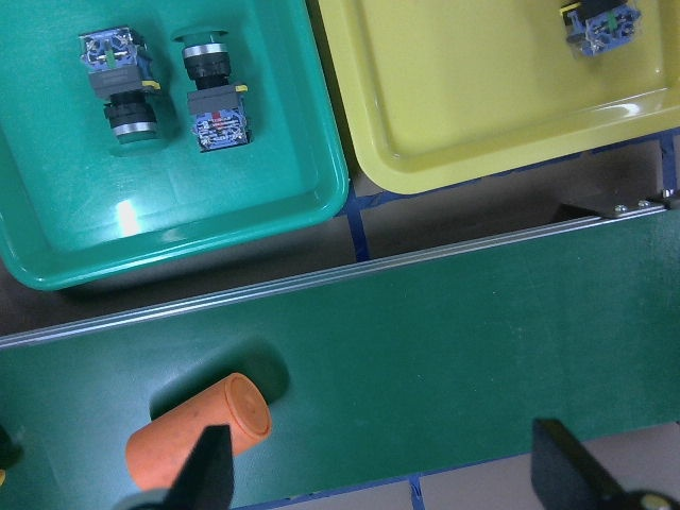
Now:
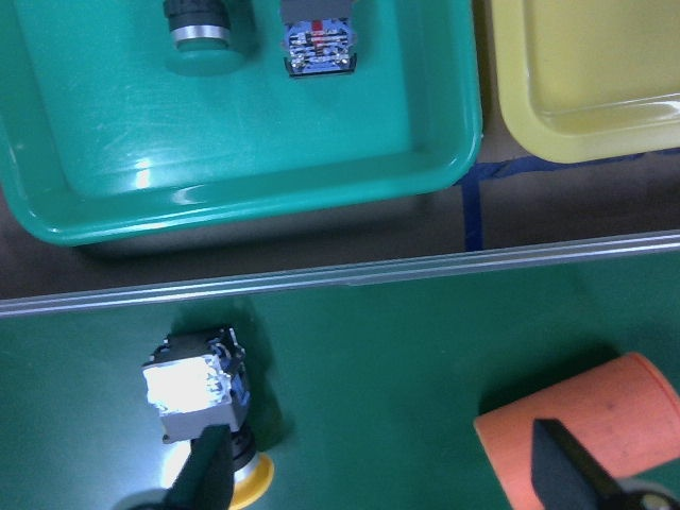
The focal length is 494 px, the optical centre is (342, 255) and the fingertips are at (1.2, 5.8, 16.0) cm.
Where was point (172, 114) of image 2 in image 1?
[122, 183]
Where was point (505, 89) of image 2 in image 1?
[357, 146]
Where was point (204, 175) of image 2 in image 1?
[151, 226]
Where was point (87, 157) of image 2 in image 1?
[61, 222]
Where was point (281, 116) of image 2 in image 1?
[203, 177]
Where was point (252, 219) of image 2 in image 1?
[190, 256]
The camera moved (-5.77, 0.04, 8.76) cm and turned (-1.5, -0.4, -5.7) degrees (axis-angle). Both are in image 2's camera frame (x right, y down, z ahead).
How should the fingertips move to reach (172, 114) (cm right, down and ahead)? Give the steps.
In image 1: (122, 183)
Lens distortion: small
Without the rotation = (122, 183) rotated by (1.5, 0.4, 5.7) degrees = (134, 149)
Shift in x = 134 − 172 = -38 px
Pixels from centre = 134 − 342 = -208 px
Depth = (focal length × move right − pixels from centre × move ahead) / shift = (494 × (-5.77) − (-208) × 8.76) / (-38) = (-2850.38 − (-1822.08)) / (-38) = -1028.3 / (-38) = 27.1 cm
Right of the camera = (x − centre x) × depth / focal length = (172 − 342) × 27.1 / 494 = -9.3 cm
Down from the camera = (y − centre y) × depth / focal length = (114 − 255) × 27.1 / 494 = -7.7 cm
Offset = (right, down, depth) − fingertips = (-9.3, -7.7, 27.1) − (1.2, 5.8, 16.0) = (-10.5, -13.5, 11.1) cm
If I closed now, would that point be between the fingertips? no
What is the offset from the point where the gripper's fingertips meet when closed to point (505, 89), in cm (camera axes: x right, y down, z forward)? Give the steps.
In image 1: (357, 146)
Lens distortion: small
Without the rotation = (357, 146) rotated by (1.5, 0.4, 5.7) degrees = (372, 135)
Shift in x = 372 − 505 = -133 px
Pixels from centre = 372 − 342 = 30 px
Depth = (focal length × move right − pixels from centre × move ahead) / shift = (494 × (-5.77) − 30 × 8.76) / (-133) = (-2850.38 − 262.8) / (-133) = -3113.18 / (-133) = 23.4 cm
Right of the camera = (x − centre x) × depth / focal length = (505 − 342) × 23.4 / 494 = 7.7 cm
Down from the camera = (y − centre y) × depth / focal length = (89 − 255) × 23.4 / 494 = -7.9 cm
Offset = (right, down, depth) − fingertips = (7.7, -7.9, 23.4) − (1.2, 5.8, 16.0) = (6.5, -13.7, 7.4) cm
If I closed now, would that point be between the fingertips? no
